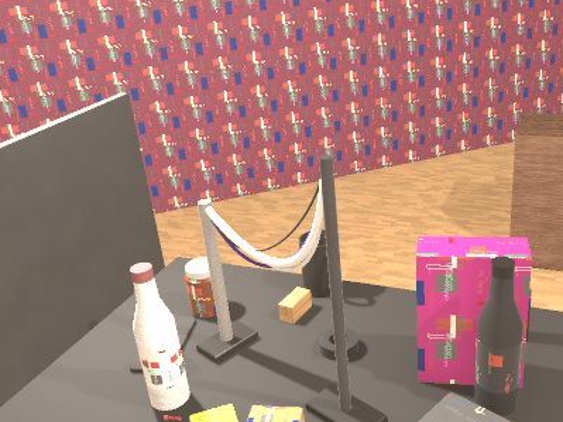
How far away from the viewer does the block located at (295, 305) sit?
(A) 113.4 cm
(B) 64.2 cm
Answer:
(A)
For my depth test, please say which of the surface at (370, 311) and the bottle located at (157, 343) is the farther object.
(A) the bottle located at (157, 343)
(B) the surface at (370, 311)
Answer:
(B)
how far away is the surface at (534, 329) from the camera in this shot
(A) 55.2 cm
(B) 104.9 cm
(C) 29.1 cm
Answer:
(B)
the depth at the surface at (510, 332)?
(A) 82.5 cm
(B) 179.4 cm
Answer:
(A)
Compared to the surface at (455, 378), how much farther from the lens is the surface at (232, 258)?
(A) 350.2 cm
(B) 109.3 cm
(C) 195.6 cm
(D) 626.9 cm
Answer:
(C)
